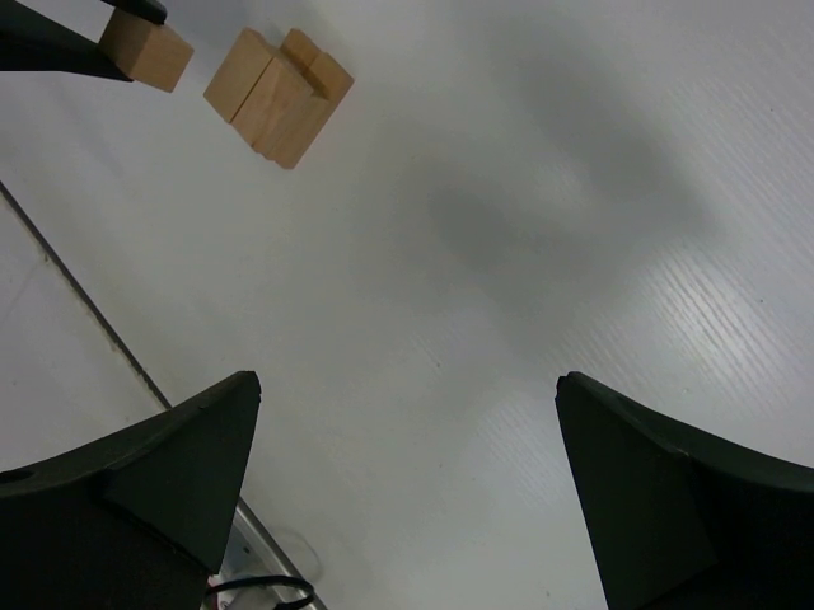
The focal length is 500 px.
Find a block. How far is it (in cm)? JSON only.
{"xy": [148, 51], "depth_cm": 22.0}
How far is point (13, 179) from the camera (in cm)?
45.2
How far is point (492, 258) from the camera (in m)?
0.316
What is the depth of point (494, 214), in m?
0.309
